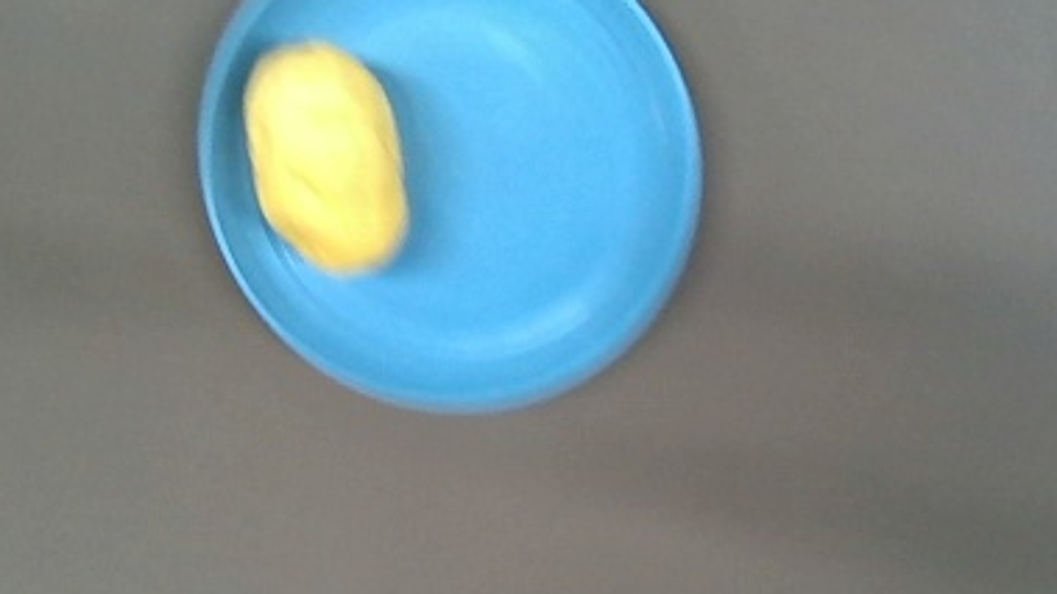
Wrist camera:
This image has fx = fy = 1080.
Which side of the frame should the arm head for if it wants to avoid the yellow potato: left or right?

Right.

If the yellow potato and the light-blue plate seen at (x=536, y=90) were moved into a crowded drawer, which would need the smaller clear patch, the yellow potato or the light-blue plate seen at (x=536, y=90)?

The yellow potato.

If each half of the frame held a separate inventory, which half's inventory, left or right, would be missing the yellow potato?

Right.

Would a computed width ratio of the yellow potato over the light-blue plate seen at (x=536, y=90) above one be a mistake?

Yes.

